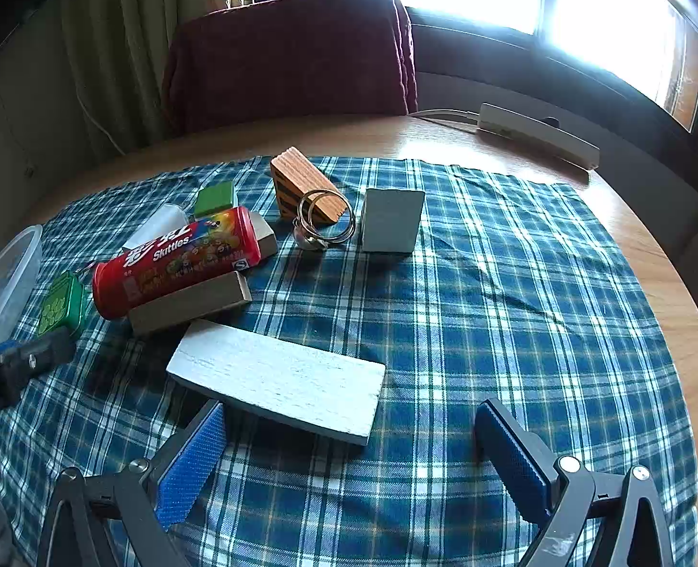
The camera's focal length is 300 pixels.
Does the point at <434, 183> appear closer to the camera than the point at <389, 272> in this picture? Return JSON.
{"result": false}
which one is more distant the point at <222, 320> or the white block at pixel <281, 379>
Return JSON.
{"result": "point at <222, 320>"}
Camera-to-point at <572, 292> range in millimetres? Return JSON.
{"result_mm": 150}
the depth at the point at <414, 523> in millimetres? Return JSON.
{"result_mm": 77}
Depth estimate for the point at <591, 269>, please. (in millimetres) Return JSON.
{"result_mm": 161}
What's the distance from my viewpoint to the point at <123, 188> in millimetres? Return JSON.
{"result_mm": 275}
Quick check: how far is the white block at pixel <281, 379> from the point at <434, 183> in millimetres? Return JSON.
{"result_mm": 202}
